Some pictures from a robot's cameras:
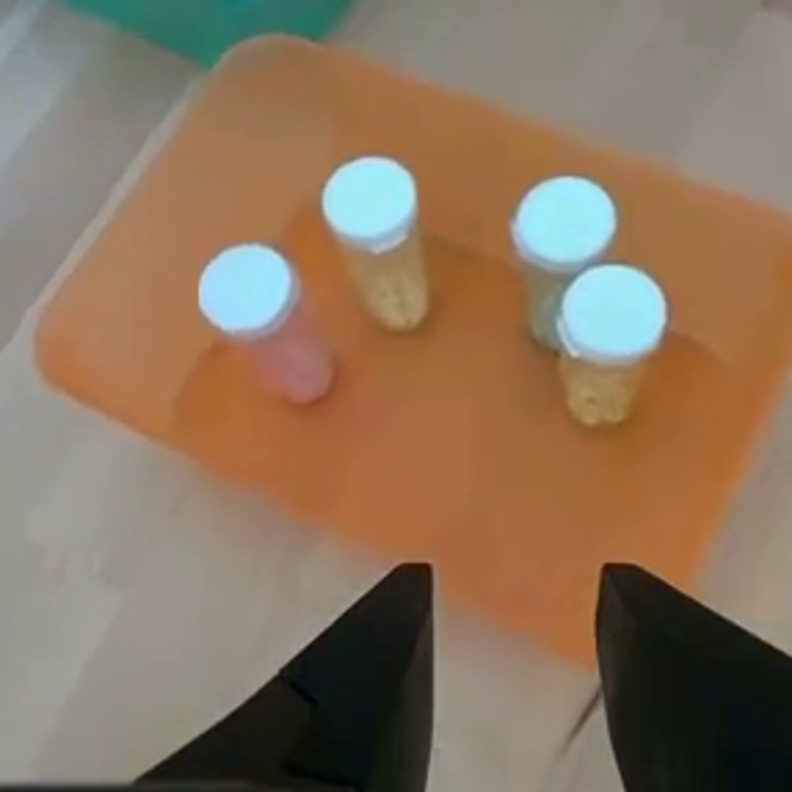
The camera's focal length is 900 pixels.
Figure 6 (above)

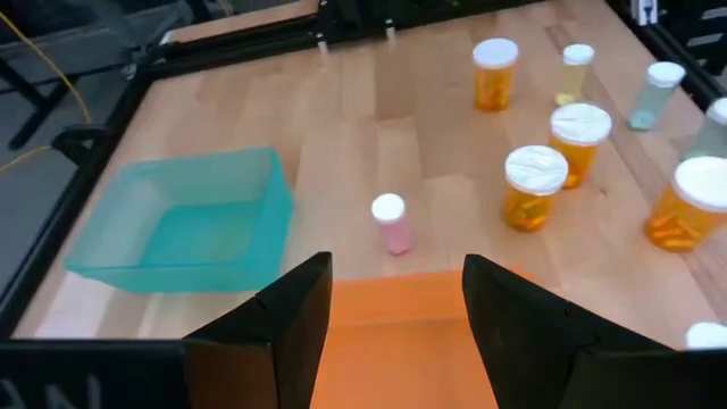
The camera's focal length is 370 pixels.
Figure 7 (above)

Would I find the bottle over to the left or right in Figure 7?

Right

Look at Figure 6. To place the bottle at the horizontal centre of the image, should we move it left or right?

Right

